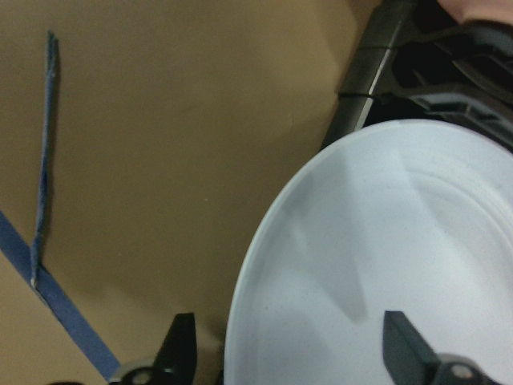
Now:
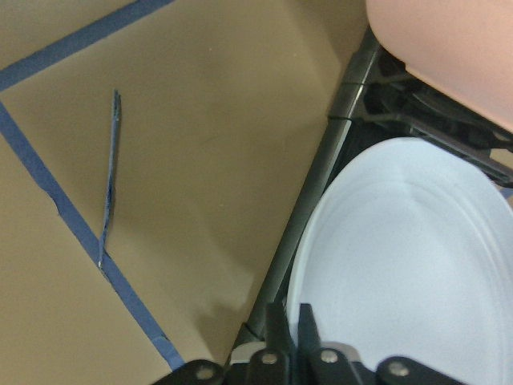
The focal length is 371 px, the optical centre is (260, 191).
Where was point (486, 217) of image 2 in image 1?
out of view
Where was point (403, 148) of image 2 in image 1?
moved
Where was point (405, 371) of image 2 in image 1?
on the gripper
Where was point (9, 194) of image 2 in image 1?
out of view
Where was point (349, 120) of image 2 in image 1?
moved
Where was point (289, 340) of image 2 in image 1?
on the gripper
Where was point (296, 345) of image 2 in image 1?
on the gripper
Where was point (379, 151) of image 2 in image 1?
moved
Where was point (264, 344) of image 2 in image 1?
on the gripper
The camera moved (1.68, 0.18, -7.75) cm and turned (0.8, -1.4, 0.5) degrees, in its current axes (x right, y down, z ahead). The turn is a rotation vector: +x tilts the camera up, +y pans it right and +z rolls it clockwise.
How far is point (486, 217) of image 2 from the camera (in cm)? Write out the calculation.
Match in image 1: out of view, so can't triangulate
Depth ≈ 21.7 cm
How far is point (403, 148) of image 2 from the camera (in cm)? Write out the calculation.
Match in image 1: it moved, so can't triangulate
Depth ≈ 18.6 cm
